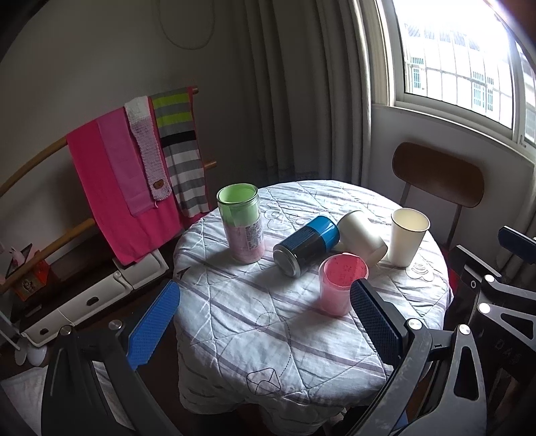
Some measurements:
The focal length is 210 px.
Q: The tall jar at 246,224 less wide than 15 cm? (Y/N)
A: Y
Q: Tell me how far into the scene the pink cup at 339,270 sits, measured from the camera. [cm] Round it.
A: 27 cm
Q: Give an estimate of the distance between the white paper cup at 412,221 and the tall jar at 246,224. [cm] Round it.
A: 29 cm
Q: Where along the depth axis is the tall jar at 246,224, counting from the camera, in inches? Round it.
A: 12 in
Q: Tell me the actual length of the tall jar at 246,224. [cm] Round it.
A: 14 cm
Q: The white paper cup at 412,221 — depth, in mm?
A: 293 mm
